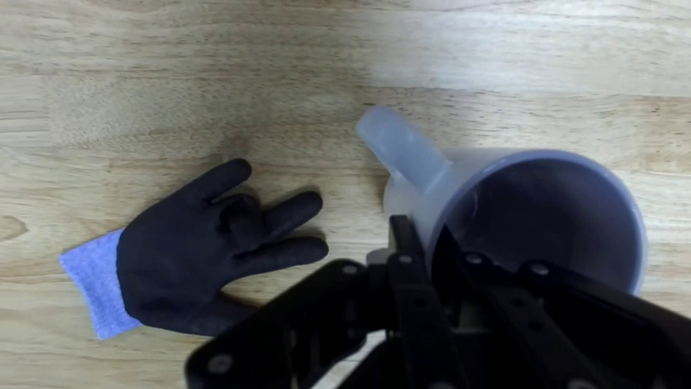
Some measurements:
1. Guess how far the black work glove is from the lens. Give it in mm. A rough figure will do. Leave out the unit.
276
